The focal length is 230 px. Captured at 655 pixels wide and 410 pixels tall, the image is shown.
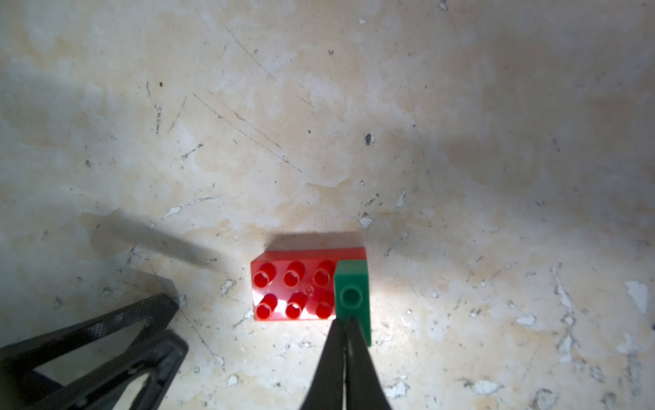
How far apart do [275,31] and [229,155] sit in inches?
2.84

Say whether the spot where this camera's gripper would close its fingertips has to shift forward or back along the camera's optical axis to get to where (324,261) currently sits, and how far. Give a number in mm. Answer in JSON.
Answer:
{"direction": "forward", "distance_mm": 24}

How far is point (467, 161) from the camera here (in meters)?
0.132

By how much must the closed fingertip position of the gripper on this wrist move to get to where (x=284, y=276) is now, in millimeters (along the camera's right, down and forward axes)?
(-28, -13, 25)

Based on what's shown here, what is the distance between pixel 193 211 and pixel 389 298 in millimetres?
130

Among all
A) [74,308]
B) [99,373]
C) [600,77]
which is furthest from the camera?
[74,308]

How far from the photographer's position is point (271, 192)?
0.139 meters

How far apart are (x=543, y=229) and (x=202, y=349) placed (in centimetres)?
21.9

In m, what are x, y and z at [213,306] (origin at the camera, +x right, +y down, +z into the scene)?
(-0.079, 0.064, 0.146)

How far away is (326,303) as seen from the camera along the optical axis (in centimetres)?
11.7

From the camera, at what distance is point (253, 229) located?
0.141 m

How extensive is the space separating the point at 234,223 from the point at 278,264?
0.137ft

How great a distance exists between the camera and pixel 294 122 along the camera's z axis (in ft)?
0.445

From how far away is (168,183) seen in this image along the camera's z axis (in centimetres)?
14.2

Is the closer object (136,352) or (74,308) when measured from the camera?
(136,352)

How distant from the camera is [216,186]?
14.1 centimetres

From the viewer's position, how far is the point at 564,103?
0.127m

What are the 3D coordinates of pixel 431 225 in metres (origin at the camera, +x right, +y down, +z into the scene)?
(0.055, 0.014, 0.135)

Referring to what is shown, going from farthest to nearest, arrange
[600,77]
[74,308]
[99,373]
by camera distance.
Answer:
[74,308] > [600,77] > [99,373]

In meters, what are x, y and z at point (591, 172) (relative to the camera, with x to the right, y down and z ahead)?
(0.142, -0.014, 0.129)

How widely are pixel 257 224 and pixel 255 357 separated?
8.0cm

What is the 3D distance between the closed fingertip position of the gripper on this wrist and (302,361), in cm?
7.1

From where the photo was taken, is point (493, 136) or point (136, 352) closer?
point (136, 352)

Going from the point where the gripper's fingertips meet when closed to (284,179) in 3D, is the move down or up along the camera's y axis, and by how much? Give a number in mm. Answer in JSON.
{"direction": "up", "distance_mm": 62}

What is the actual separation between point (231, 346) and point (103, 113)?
158 millimetres

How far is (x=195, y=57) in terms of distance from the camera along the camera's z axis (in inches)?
5.38
